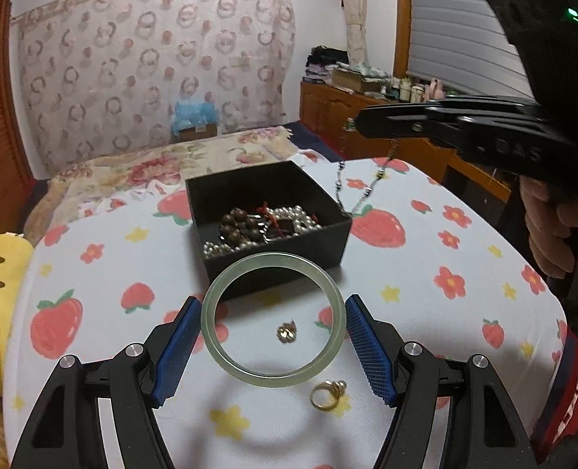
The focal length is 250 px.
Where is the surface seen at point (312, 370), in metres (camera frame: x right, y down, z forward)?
(0.012, 0.064, 0.105)

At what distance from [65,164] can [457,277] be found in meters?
2.39

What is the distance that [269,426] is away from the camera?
13.1 centimetres

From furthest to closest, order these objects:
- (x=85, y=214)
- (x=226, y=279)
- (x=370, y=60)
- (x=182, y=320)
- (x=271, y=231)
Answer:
(x=370, y=60) > (x=85, y=214) > (x=271, y=231) > (x=226, y=279) > (x=182, y=320)

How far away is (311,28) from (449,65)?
1236 mm

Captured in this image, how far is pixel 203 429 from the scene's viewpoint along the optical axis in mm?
123

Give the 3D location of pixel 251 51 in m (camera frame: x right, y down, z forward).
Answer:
(-0.278, -1.493, 1.630)

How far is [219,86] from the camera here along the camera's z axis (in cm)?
173.3

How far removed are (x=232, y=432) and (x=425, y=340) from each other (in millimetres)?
172

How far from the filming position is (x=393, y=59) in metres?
1.51

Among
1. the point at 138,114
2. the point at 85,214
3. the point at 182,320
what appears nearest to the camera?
the point at 182,320

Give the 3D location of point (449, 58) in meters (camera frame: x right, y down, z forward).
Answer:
(1.137, -1.215, 1.142)

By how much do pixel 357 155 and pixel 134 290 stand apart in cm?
176.9

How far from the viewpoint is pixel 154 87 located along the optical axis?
148.1cm

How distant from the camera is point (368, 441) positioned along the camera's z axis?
0.401 ft

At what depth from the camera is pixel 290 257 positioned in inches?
5.26

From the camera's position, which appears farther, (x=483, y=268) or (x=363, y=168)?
(x=363, y=168)

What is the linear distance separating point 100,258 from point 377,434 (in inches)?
12.56

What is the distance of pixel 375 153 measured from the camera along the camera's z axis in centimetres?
155.2

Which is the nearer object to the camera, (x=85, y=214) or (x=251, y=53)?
(x=85, y=214)

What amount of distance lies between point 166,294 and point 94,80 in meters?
2.02

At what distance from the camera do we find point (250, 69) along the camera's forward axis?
1734 millimetres

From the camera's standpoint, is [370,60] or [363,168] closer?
[363,168]
